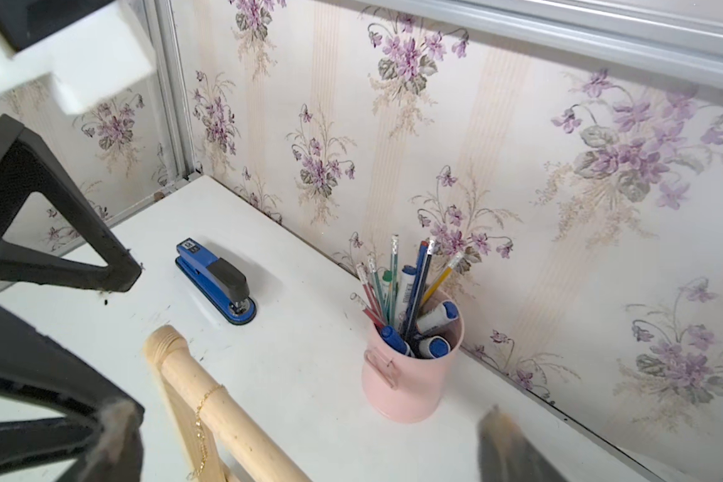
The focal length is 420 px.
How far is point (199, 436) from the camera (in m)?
0.312
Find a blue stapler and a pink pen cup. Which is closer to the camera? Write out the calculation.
Blue stapler: at (216, 277), depth ≈ 55.1 cm
Pink pen cup: at (400, 381), depth ≈ 42.2 cm
Compare the depths: 42.2 < 55.1
Closer to the camera: pink pen cup
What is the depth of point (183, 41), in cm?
69.0
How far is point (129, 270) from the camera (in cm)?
21.7
